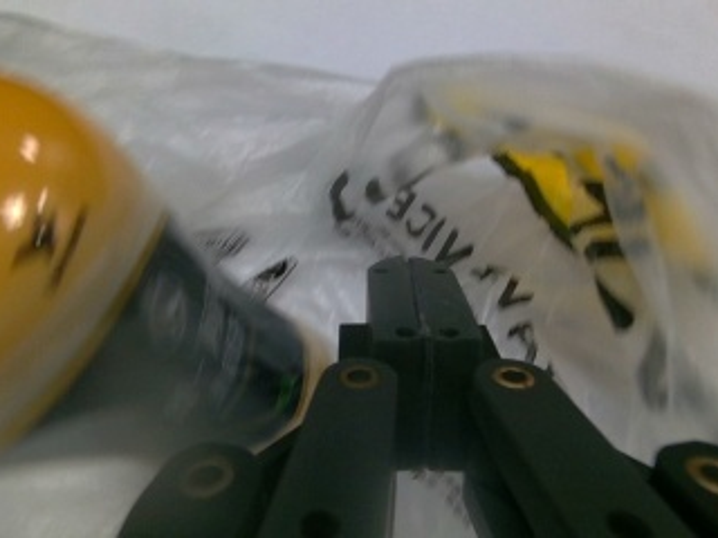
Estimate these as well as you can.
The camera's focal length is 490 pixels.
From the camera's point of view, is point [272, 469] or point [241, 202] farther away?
point [241, 202]
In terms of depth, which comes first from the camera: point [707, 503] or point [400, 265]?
point [707, 503]
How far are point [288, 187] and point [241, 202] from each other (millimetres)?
23 millimeters
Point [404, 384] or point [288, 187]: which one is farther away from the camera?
point [288, 187]
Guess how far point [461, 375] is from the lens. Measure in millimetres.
80 millimeters
